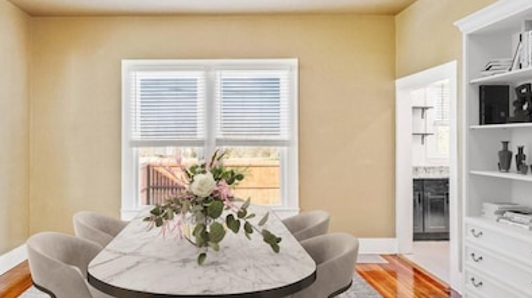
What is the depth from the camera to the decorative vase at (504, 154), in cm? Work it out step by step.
Edges: (505, 140), (504, 172)
Real span across the view ≈ 20.9 cm
Apparent span = √((505 − 504)² + (172 − 140)²) = 32 px
Focal length ≈ 480 px
Distance from the camera = focal length × real span ÷ apparent span = 480 × 20.9 ÷ 32 = 313.5 cm
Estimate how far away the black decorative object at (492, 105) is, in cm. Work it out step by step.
Edges: (494, 84), (494, 124)
Real span across the view ≈ 27.2 cm
Apparent span = 124 − 84 = 40 px
Distance from the camera = focal length × real span ÷ apparent span = 480 × 27.2 ÷ 40 = 326.4 cm
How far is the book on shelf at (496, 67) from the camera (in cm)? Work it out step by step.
Edges: (481, 70), (512, 65)
Real span across the view ≈ 21.0 cm
Apparent span = √((512 − 481)² + (70 − 65)²) = 31 px
Distance from the camera = focal length × real span ÷ apparent span = 480 × 21.0 ÷ 31 = 325.2 cm
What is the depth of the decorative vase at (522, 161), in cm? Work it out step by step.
Edges: (518, 145), (523, 174)
Real span across the view ≈ 18.5 cm
Apparent span = √((523 − 518)² + (174 − 145)²) = 29 px
Distance from the camera = focal length × real span ÷ apparent span = 480 × 18.5 ÷ 29 = 306.2 cm
